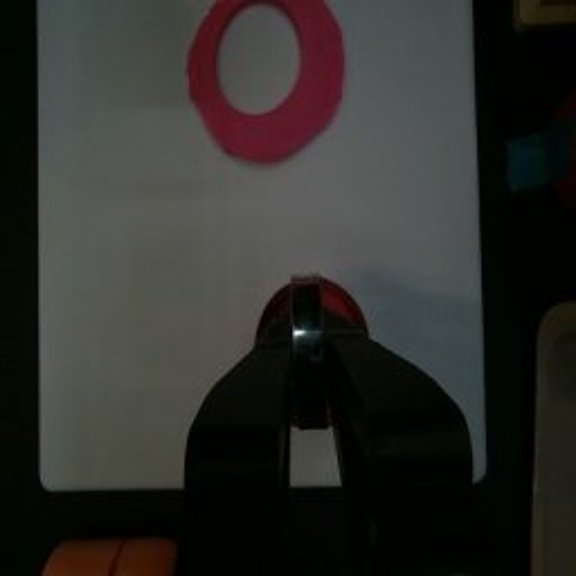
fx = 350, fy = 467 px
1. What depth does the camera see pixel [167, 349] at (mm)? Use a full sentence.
The distance between the lens and pixel [167, 349] is 198 mm.
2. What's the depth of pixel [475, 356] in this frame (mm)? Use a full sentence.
Relative to the camera, pixel [475, 356] sits at a depth of 194 mm.
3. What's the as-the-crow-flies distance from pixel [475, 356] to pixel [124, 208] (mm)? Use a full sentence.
Pixel [124, 208] lies at a distance from pixel [475, 356] of about 208 mm.
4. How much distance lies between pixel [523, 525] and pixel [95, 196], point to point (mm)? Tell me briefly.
Straight-line distance, pixel [523, 525] to pixel [95, 196]: 276 mm.
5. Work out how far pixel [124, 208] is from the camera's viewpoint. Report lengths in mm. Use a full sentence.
The distance between the camera and pixel [124, 208] comes out to 202 mm.
